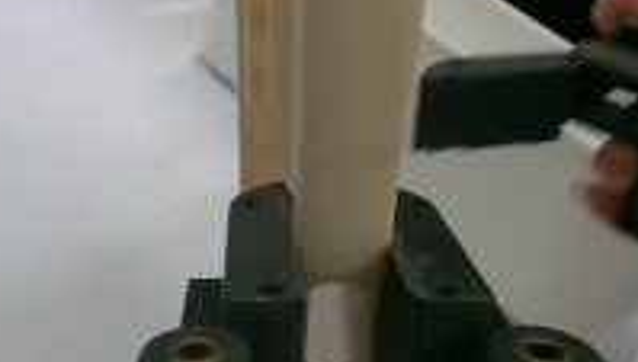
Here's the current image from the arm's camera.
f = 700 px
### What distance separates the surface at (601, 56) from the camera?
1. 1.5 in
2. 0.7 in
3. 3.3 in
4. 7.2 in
4

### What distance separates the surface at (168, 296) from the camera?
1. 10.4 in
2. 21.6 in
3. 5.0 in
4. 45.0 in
1

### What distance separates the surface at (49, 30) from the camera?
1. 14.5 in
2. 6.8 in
1

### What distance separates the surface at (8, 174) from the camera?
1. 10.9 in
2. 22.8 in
1

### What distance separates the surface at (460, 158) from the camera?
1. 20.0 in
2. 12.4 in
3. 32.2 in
2

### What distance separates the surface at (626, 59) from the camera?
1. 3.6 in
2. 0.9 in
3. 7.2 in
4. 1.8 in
3

